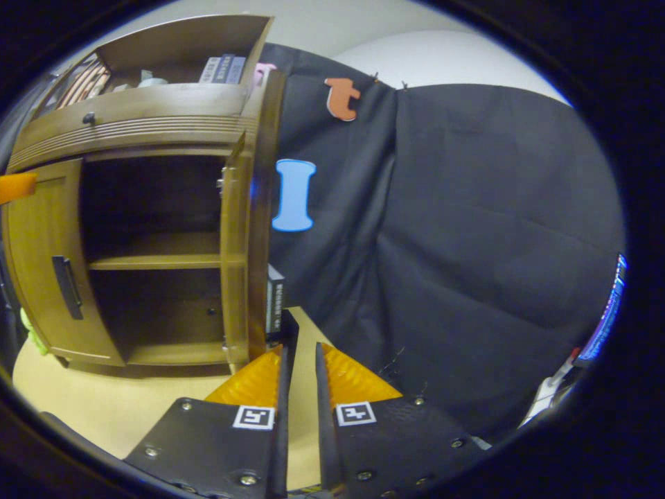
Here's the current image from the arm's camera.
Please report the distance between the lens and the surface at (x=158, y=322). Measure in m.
0.48 m.
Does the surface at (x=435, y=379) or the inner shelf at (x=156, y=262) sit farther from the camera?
The surface at (x=435, y=379).
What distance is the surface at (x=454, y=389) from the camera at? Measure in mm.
660 mm.
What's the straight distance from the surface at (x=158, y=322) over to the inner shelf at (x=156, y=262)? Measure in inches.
14 in.
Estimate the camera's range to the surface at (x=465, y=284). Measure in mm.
703 mm.
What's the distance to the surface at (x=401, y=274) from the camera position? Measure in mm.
912 mm.
